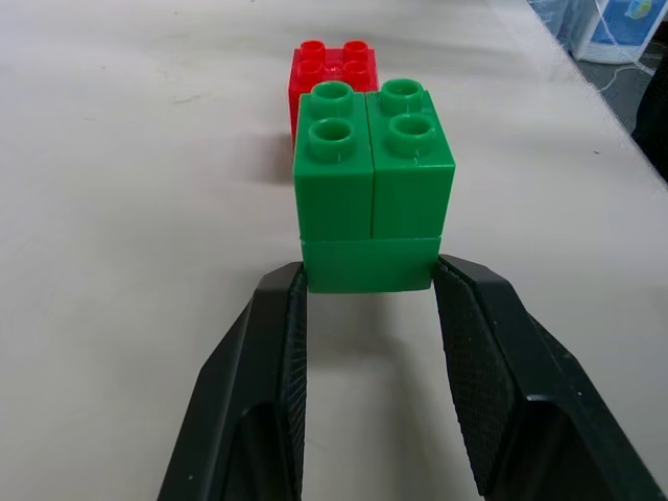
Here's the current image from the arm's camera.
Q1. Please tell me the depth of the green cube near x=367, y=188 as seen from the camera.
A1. 89 millimetres.

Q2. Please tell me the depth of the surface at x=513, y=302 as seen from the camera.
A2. 74 millimetres.

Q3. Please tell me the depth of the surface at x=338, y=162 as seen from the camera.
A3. 88 millimetres.

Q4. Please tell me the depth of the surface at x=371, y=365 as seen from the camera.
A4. 104 millimetres.

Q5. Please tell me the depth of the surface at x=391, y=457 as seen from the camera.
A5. 91 millimetres.

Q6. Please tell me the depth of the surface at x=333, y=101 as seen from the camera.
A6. 98 millimetres.

